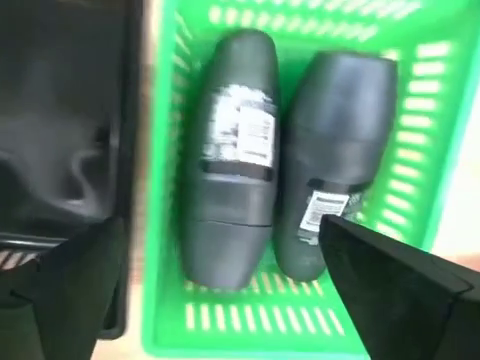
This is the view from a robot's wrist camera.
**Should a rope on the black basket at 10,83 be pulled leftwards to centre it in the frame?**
no

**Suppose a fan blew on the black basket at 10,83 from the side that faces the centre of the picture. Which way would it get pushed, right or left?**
left

